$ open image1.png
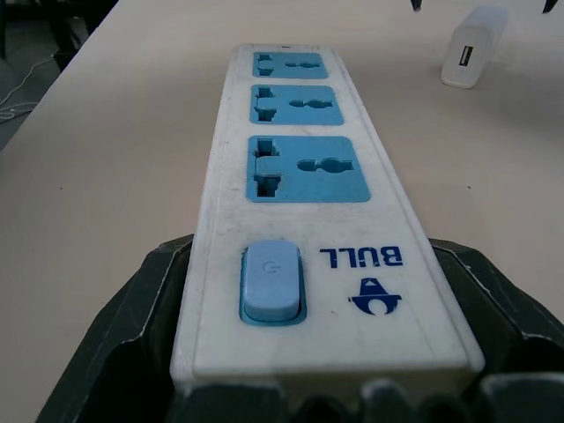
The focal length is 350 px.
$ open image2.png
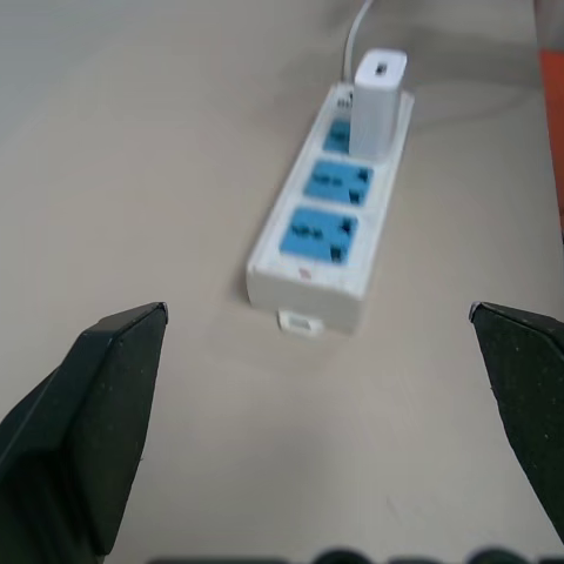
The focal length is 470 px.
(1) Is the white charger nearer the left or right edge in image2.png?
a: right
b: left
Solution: a
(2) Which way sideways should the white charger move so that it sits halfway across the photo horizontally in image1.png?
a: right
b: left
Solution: b
